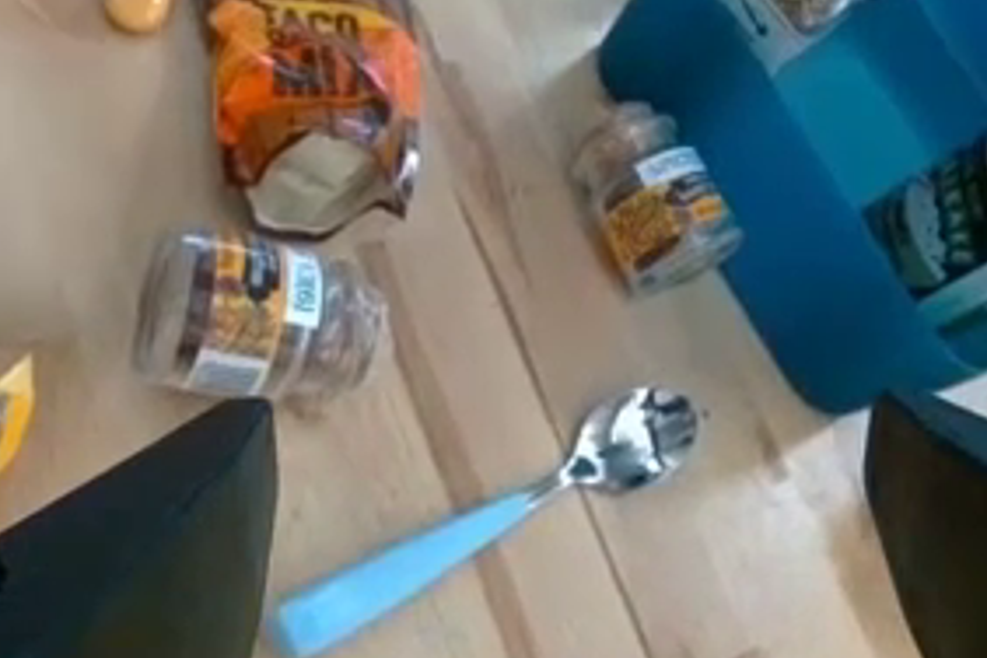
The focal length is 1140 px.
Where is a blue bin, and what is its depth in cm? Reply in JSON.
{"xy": [981, 29], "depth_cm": 56.7}
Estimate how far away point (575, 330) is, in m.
0.377
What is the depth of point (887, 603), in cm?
38.9
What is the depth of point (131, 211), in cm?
31.8
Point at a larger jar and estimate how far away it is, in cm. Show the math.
Location: (260, 316)
Opposite edges: (143, 304), (383, 334)
Size in pixels = sqrt((383 - 143)^2 + (334 - 304)^2) = 242 px
Physical size ≈ 6.0 cm
Distance = focal length * physical size / size in pixels = 1140 * 6.0 / 242 = 28.3 cm
